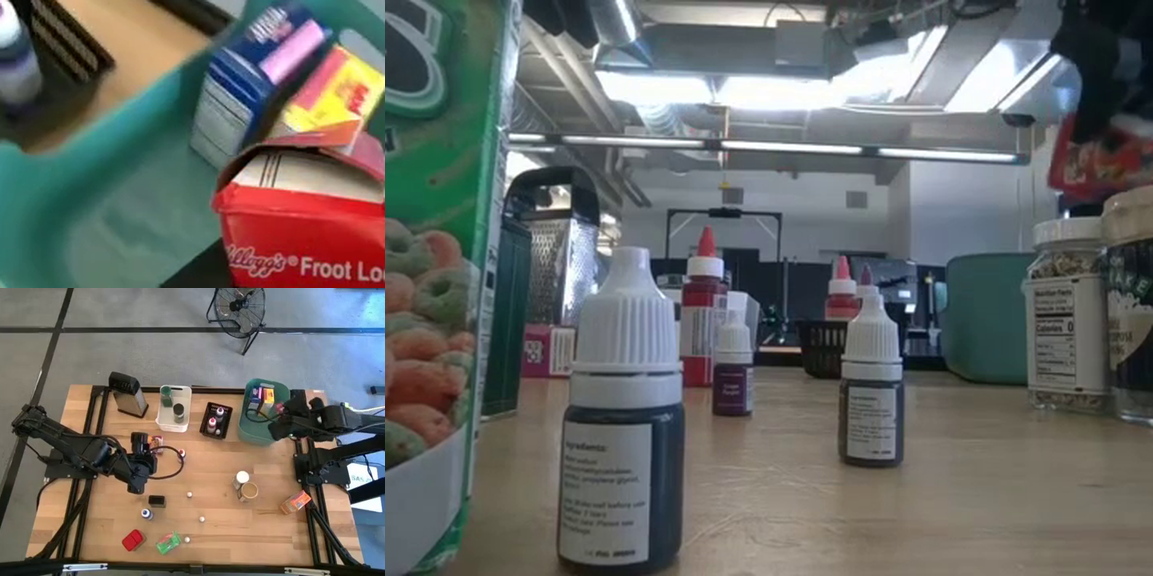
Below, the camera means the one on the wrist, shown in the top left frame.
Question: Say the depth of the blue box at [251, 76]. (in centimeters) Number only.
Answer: 27.0

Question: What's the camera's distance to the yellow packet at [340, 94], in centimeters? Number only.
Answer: 26.9

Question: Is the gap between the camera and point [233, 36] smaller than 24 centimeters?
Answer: Nope.

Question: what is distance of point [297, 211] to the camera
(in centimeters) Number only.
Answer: 7.6

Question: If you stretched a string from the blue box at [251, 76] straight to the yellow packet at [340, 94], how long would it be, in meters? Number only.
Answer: 0.053

